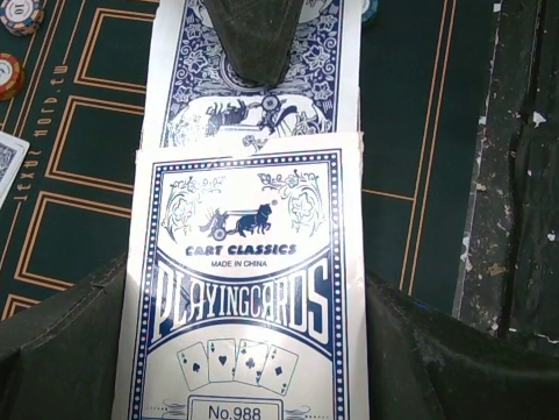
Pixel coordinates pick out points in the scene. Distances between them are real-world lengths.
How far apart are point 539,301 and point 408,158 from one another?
14.6 centimetres

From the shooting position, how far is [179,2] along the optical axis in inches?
5.75

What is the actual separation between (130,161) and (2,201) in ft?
0.398

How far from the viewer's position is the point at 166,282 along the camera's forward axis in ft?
0.389

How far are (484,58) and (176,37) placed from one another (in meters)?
0.332

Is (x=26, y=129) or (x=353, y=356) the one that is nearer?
(x=353, y=356)

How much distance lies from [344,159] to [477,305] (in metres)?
0.294

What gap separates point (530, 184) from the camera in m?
0.377

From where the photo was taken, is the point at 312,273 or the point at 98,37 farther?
the point at 98,37

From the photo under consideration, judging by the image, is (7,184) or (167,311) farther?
(7,184)

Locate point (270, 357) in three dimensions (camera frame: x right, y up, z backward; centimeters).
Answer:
(-0.2, -3.5, -10.9)

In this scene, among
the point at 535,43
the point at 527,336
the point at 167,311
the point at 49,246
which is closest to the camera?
the point at 167,311

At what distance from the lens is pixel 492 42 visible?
397mm

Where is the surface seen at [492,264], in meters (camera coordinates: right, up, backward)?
(0.167, -0.043, -0.371)

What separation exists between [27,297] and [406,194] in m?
0.324

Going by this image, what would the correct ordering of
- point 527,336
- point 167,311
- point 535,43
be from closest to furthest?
point 167,311 < point 527,336 < point 535,43

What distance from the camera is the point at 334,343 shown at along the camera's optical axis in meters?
0.079

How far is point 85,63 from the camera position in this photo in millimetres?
408

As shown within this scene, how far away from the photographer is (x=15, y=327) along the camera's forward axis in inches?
3.21

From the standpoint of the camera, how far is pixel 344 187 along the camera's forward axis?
11.9 cm

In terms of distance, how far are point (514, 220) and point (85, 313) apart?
364mm

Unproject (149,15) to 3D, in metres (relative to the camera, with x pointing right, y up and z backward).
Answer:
(-0.122, 0.181, -0.416)

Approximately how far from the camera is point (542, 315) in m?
0.355
